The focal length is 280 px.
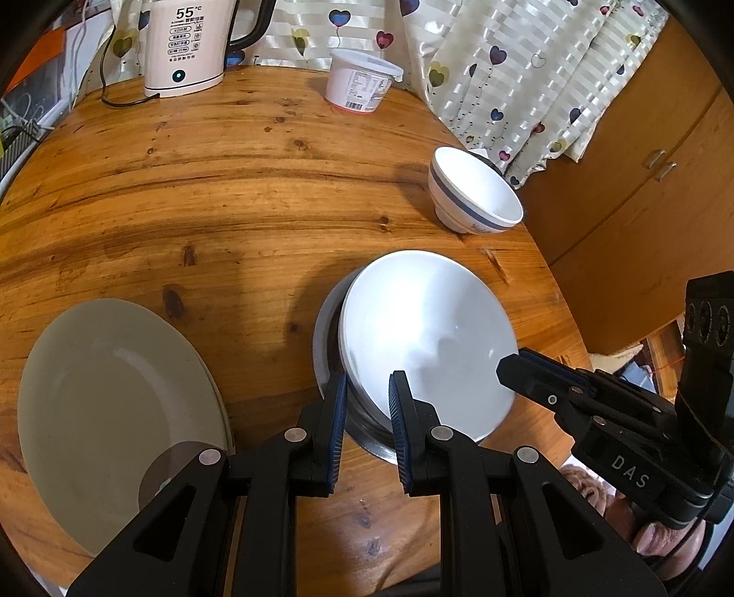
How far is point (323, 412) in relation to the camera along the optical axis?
0.091m

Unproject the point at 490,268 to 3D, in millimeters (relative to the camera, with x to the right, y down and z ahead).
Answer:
(138, -43, 287)

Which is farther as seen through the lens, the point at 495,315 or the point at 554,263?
the point at 554,263

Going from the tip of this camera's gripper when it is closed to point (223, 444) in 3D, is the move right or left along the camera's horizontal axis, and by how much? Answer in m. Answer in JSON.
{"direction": "left", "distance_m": 0.066}

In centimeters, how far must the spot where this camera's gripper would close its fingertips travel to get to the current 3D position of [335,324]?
3.5

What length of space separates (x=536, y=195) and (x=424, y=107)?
0.631 metres

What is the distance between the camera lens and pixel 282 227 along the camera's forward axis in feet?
0.709

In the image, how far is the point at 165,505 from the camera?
1.73 inches

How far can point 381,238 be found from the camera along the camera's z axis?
0.247 meters

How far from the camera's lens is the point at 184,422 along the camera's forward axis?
10.9 centimetres

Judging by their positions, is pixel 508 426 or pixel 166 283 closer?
pixel 166 283

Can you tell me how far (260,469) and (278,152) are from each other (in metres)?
0.295

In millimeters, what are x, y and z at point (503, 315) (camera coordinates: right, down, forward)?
(90, 5, 166)

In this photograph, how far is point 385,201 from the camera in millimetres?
274

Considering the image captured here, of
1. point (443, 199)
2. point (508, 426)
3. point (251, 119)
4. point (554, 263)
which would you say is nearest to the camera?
point (508, 426)

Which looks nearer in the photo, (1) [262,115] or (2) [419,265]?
(2) [419,265]

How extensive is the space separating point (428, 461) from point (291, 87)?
1.739 feet

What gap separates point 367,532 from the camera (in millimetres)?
134

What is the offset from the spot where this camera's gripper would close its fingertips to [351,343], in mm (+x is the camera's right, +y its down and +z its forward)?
(-6, -18, -1)

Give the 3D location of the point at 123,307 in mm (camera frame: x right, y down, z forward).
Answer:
(-132, 0, 112)

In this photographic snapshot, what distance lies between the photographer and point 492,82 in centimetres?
58.5

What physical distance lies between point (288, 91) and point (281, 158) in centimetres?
21.6

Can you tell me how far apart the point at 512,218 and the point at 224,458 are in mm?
304

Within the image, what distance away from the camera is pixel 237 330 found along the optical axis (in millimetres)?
168

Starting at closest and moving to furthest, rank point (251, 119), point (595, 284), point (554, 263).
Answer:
point (251, 119), point (595, 284), point (554, 263)

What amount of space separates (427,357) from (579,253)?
0.956 m

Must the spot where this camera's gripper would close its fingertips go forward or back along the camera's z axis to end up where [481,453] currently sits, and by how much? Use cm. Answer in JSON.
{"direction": "back", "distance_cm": 5.8}
